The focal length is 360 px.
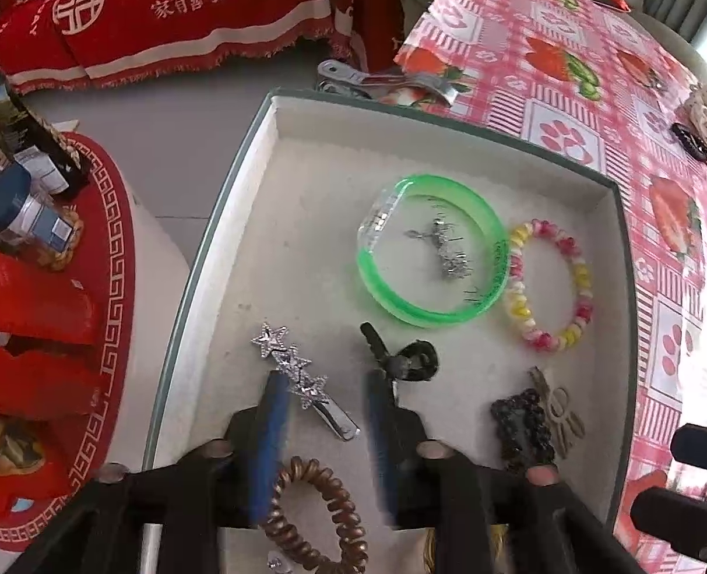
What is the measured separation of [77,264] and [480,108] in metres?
0.50

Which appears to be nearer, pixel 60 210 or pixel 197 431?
pixel 197 431

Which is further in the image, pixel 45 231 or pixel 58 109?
pixel 58 109

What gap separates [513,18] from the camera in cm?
28.2

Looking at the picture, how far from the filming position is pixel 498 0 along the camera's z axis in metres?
0.29

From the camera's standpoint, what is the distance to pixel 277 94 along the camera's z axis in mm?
165

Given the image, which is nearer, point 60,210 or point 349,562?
point 349,562

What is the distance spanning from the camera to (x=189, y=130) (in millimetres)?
856

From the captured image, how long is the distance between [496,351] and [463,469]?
10.1 centimetres

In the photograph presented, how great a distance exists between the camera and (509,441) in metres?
0.14

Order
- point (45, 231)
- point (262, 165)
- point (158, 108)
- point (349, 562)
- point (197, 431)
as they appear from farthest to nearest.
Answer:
1. point (158, 108)
2. point (45, 231)
3. point (262, 165)
4. point (197, 431)
5. point (349, 562)

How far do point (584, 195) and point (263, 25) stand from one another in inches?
36.13

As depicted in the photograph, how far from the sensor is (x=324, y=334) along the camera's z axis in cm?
15.9

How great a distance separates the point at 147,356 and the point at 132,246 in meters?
0.14

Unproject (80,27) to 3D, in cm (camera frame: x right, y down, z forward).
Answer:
(-80.2, -79.6, 62.4)

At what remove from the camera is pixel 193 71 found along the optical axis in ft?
3.02

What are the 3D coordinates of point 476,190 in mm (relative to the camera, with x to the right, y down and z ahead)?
(69, -53, 186)

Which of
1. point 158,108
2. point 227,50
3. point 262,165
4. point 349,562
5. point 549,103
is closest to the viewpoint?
point 349,562

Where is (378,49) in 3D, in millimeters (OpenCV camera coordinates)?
(77, -621, 796)

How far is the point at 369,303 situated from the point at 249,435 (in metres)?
0.09

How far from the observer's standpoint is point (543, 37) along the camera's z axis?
27.4cm

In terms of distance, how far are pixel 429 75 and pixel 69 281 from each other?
441mm

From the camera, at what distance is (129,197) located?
1.395ft
